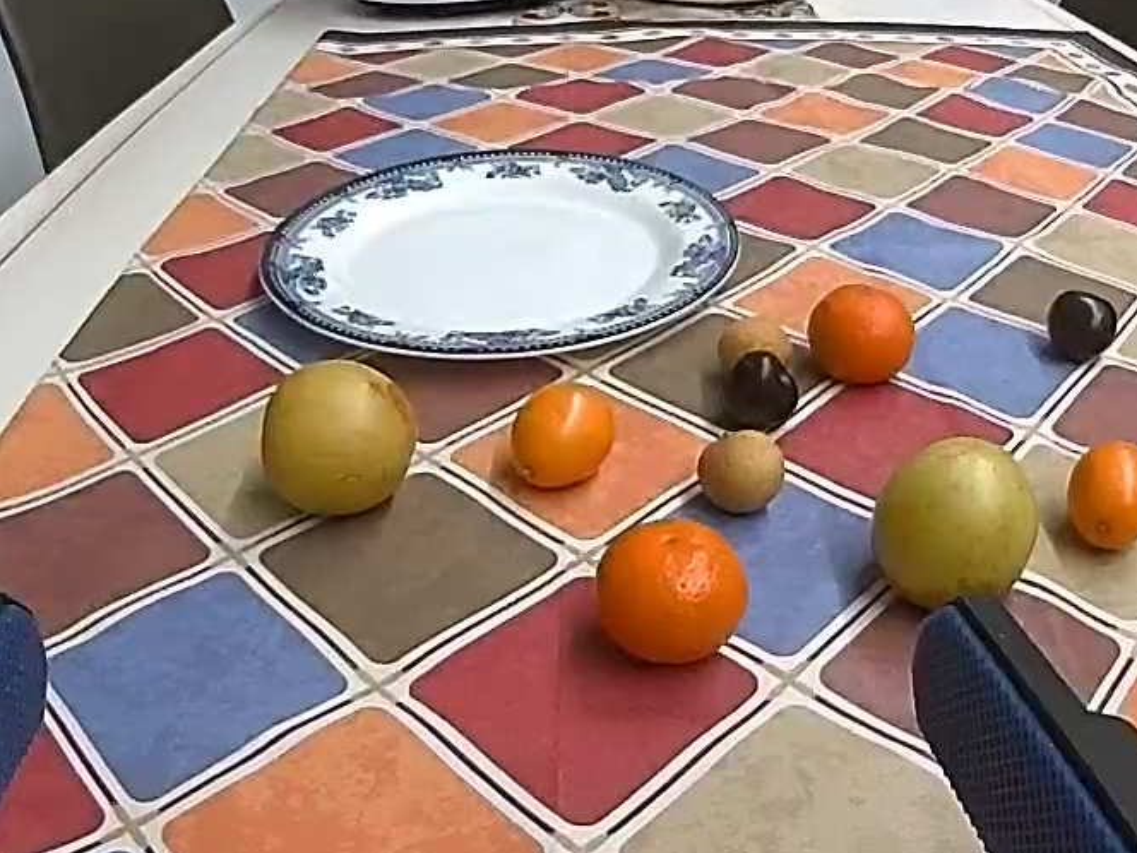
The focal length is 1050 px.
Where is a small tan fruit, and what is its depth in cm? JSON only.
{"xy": [744, 465], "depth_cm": 30.8}
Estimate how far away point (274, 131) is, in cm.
69.7
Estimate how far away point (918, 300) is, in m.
0.430
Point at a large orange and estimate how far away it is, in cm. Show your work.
Position in the image: (666, 579)
Opposite edges: (596, 592), (747, 592)
Apparent span = 747 - 596 = 151 px
Real span ~ 3.9 cm
Distance from the camera = focal length * real span / apparent span = 1050 * 3.9 / 151 = 27.1 cm
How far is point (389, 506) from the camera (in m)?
0.334
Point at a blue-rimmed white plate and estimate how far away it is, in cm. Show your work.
Position in the image: (476, 256)
Opposite edges: (262, 266), (737, 241)
Apparent span = sqrt((737 - 262)**2 + (266 - 241)**2) = 476 px
Real span ~ 21.5 cm
Distance from the camera = focal length * real span / apparent span = 1050 * 21.5 / 476 = 47.4 cm
